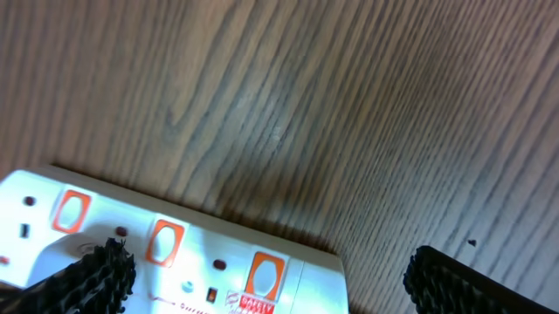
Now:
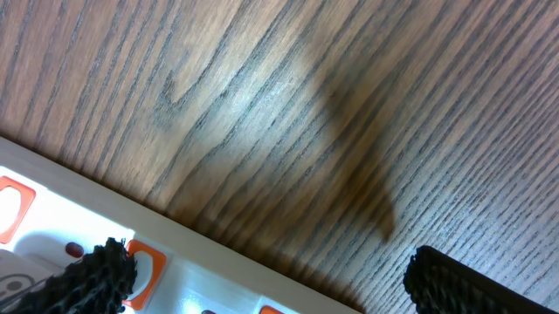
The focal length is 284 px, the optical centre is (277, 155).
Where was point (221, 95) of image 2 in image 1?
[204, 115]
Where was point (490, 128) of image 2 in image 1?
[386, 102]
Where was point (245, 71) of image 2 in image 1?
[218, 96]
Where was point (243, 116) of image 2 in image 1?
[221, 126]
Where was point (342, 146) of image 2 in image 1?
[292, 133]
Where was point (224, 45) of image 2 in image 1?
[201, 82]
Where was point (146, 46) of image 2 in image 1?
[150, 92]
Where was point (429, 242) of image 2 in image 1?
[368, 190]
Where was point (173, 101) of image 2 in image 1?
[173, 125]
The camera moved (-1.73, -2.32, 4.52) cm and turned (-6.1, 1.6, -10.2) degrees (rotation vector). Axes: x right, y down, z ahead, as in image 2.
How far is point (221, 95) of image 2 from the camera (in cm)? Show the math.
Match in image 1: (204, 115)
Lens distortion: small
With the camera's turn undone = (204, 115) rotated by (6.1, -1.6, 10.2) degrees = (205, 70)
Parallax in y = 70 - 95 = -25 px
Pixels from centre = 70 - 155 = -85 px
Depth = (focal length · move down - pixels from centre · move ahead) / parallax = (284 · (-2.32) - (-85) · 4.52) / (-25) = (-658.88 - (-384.2)) / (-25) = -274.68 / (-25) = 11.0 cm
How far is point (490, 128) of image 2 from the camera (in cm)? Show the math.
Match in image 1: (386, 102)
Lens distortion: small
With the camera's turn undone = (386, 102) rotated by (6.1, -1.6, 10.2) degrees = (390, 91)
Parallax in x = 390 - 490 = -100 px
Pixels from centre = 390 - 277 = 113 px
Depth = (focal length · move right - pixels from centre · move ahead) / parallax = (284 · (-1.73) - 113 · 4.52) / (-100) = (-491.32 - 510.76) / (-100) = -1002.08 / (-100) = 10.0 cm
